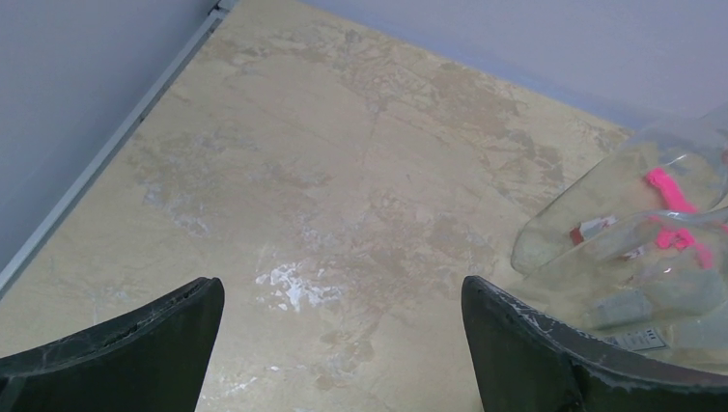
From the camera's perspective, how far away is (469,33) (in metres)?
0.499

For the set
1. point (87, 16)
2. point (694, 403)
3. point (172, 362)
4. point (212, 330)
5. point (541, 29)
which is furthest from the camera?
point (541, 29)

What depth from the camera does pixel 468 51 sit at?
20.46 inches

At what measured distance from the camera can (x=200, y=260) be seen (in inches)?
14.91

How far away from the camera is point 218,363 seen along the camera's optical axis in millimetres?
343

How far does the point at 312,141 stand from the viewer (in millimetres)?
450

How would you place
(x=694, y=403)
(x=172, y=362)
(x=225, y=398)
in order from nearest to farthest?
(x=694, y=403) → (x=172, y=362) → (x=225, y=398)

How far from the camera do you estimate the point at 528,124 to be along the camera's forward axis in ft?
1.642

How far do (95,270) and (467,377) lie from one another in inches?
13.57

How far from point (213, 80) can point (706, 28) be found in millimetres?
505

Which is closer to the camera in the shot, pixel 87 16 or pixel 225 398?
pixel 225 398

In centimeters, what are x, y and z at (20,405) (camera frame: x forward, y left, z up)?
(5.9, 5.0, -2.9)

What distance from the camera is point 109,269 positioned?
36.5cm

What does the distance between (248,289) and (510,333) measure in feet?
1.018

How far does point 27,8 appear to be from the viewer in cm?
32.7

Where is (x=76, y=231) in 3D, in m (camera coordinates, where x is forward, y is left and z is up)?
(0.376, 0.264, -0.023)

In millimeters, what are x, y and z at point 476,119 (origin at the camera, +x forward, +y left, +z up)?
(494, -133, 103)

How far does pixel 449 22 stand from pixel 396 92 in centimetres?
10.4

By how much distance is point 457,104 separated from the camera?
499 millimetres

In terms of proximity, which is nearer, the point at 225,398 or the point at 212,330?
the point at 212,330

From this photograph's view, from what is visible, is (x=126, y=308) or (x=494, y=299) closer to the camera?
(x=494, y=299)

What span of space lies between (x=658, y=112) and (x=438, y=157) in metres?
0.277

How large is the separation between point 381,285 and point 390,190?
102mm
